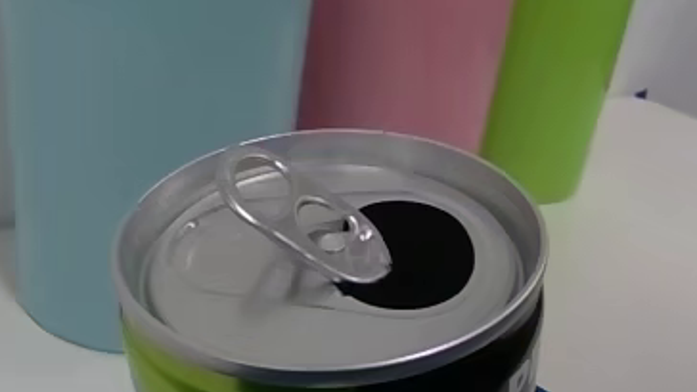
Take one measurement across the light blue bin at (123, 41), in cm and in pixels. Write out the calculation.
Physical size ≈ 14.2 cm
Edge pixels: (9, 113), (292, 127)
Apparent size = √((292 - 9)² + (127 - 113)²) = 283 px
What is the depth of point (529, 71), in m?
0.580
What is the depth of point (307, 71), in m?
0.508
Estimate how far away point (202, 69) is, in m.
0.341
